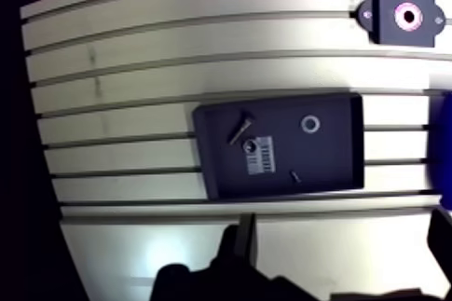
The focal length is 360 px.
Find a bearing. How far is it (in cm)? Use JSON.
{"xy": [310, 122], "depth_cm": 45.4}
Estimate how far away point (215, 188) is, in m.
0.467
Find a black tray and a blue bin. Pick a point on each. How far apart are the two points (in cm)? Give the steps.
Black tray: pixel (340, 163), depth ≈ 47.8 cm
Blue bin: pixel (446, 149), depth ≈ 45.8 cm
Gap across the image ≈ 15.1 cm
Depth gap = 47.8 − 45.8 = 2.0 cm
Distance = √(gap across the image² + depth gap²) = √(15.1² + 2.0²) = 15.2 cm
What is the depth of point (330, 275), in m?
0.552
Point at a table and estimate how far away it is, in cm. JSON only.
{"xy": [121, 69], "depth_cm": 43.3}
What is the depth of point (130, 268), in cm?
54.1
